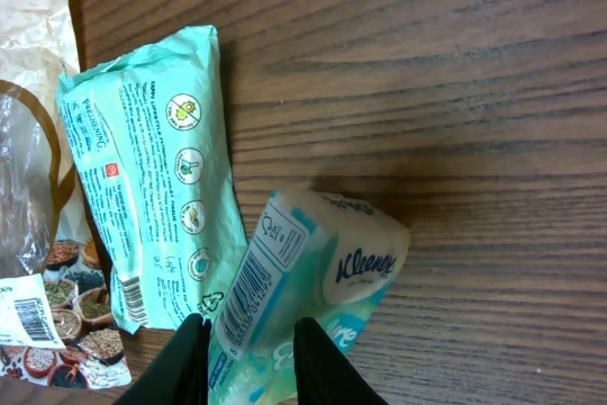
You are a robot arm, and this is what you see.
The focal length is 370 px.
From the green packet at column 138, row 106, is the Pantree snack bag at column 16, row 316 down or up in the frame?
down
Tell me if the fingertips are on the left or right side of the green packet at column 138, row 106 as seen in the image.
right
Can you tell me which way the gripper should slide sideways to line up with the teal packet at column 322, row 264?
right
